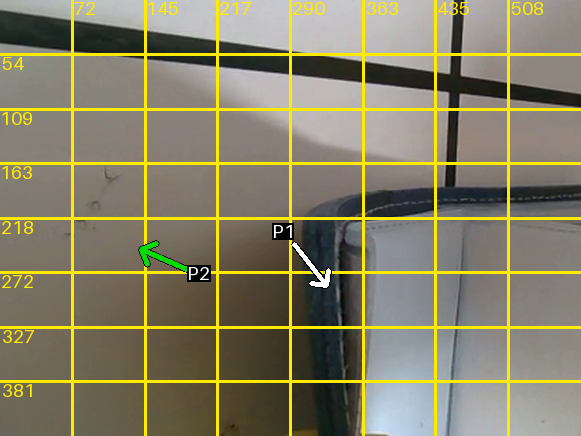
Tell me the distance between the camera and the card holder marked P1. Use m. 0.079
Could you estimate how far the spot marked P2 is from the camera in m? 0.087
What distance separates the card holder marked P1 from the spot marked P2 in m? 0.029
